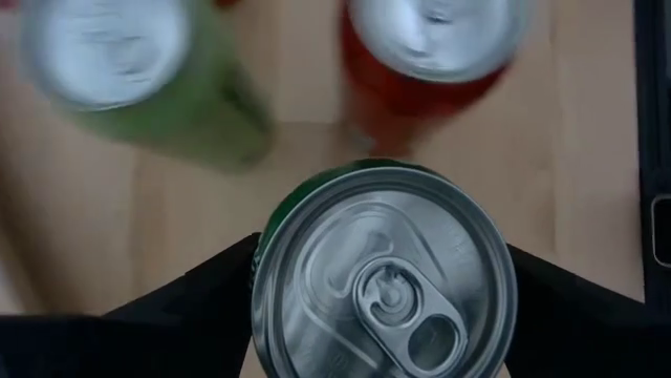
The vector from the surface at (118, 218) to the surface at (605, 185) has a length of 33 centimeters.
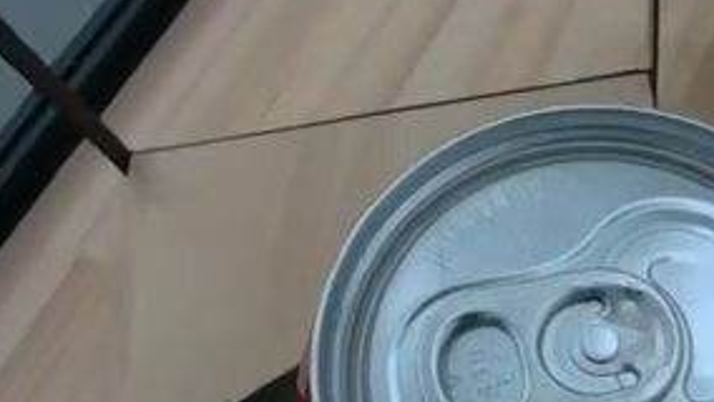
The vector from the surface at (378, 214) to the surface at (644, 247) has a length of 3 centimeters.
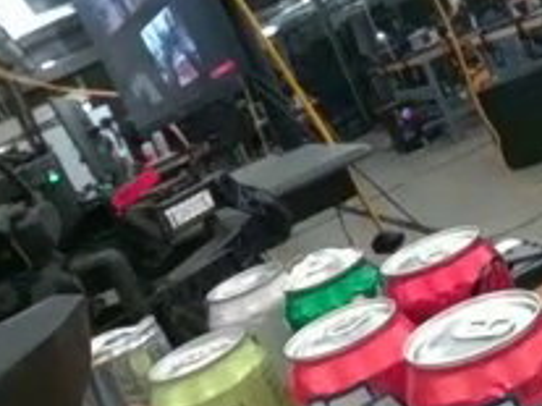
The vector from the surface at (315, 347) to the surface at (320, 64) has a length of 499 centimeters.
